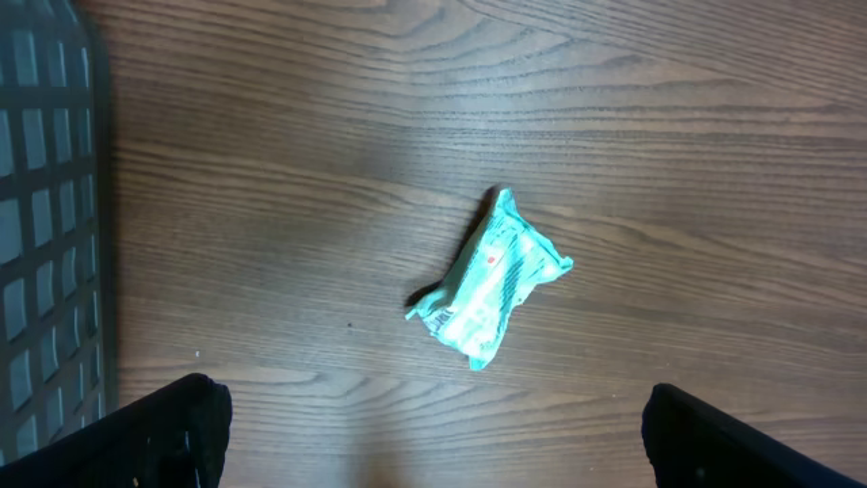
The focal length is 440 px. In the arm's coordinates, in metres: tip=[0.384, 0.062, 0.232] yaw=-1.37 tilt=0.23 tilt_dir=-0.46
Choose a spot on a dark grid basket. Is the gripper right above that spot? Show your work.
Dark grid basket: at (58, 392)
Going straight down, the gripper lands at: (387, 203)
Offset right in the image ~ -0.182 m
Offset up in the image ~ -0.084 m
Image right, in the arm's axes = (cos(yaw), sin(yaw)) = (cos(-1.37), sin(-1.37)) = (0.199, -0.980)
Image up, in the arm's axes = (-sin(yaw), cos(yaw)) = (0.980, 0.199)
Move = offset right * image right + offset up * image up = -0.182 * (0.199, -0.980) + (-0.084) * (0.980, 0.199) = (-0.119, 0.162) m
New position = tip + move = (0.384, 0.062) + (-0.119, 0.162) = (0.265, 0.224) m
Length of the move = sqrt((-0.119)**2 + 0.162**2) = 0.201 m
Lined up (within 0.02 m)? 0.201 >= 0.02, so no
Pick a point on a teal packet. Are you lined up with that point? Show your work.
Teal packet: at (510, 259)
Going straight down, the gripper lands at: (387, 203)
Offset right in the image ~ 0.085 m
Offset up in the image ~ -0.036 m
Image right, in the arm's axes = (cos(yaw), sin(yaw)) = (cos(-1.37), sin(-1.37)) = (0.199, -0.980)
Image up, in the arm's axes = (-sin(yaw), cos(yaw)) = (0.980, 0.199)
Move = offset right * image right + offset up * image up = 0.085 * (0.199, -0.980) + (-0.036) * (0.980, 0.199) = (-0.018, -0.090) m
New position = tip + move = (0.384, 0.062) + (-0.018, -0.090) = (0.366, -0.028) m
Length of the move = sqrt((-0.018)**2 + (-0.090)**2) = 0.092 m
Lined up (within 0.02 m)? 0.092 >= 0.02, so no
